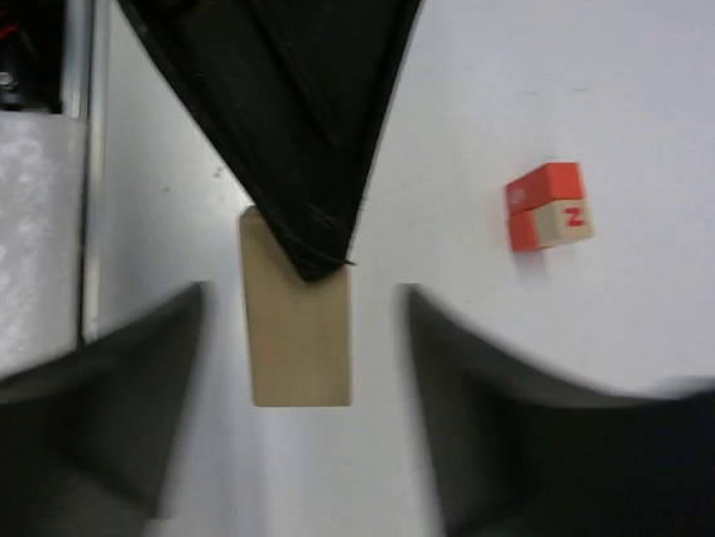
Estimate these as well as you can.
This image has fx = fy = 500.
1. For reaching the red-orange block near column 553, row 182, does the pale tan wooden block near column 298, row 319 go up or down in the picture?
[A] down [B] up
B
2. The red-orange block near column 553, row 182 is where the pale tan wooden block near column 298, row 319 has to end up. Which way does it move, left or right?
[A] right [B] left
A
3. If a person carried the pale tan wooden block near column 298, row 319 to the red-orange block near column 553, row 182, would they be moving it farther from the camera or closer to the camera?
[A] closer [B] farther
B
